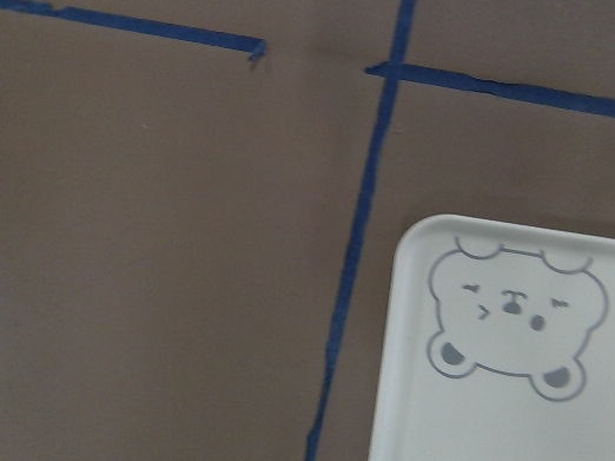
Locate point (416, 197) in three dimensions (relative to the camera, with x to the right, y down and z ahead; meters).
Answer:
(0.070, -0.021, 0.346)

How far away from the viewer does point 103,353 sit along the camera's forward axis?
0.436 m

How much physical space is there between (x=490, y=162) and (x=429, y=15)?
9.8cm

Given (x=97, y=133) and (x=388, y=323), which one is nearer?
(x=388, y=323)

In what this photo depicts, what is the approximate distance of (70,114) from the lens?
0.422 meters

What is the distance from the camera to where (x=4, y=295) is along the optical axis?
1.516 ft

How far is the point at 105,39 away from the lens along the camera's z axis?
40.5cm

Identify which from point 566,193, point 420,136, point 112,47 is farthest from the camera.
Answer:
point 112,47

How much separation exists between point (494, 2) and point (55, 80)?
323 millimetres

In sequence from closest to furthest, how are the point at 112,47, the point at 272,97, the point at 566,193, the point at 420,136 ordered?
the point at 566,193 → the point at 420,136 → the point at 272,97 → the point at 112,47

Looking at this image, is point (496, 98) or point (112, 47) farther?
point (112, 47)

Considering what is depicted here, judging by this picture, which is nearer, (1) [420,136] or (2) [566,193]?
(2) [566,193]

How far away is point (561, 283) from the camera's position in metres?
0.322

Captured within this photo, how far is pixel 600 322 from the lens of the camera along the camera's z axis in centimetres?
31.8

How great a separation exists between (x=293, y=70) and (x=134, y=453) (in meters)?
0.318

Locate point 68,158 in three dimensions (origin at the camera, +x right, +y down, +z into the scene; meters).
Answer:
(-0.185, -0.056, 0.426)

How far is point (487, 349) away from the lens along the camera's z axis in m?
0.339

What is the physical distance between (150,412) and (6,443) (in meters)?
0.154

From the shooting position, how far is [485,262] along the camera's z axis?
0.333 metres

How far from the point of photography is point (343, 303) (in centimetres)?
36.8

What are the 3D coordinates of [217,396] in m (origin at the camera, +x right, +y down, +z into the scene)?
(-0.066, 0.123, 0.407)

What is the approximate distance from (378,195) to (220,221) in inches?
4.56

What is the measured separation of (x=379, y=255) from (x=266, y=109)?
0.125 m
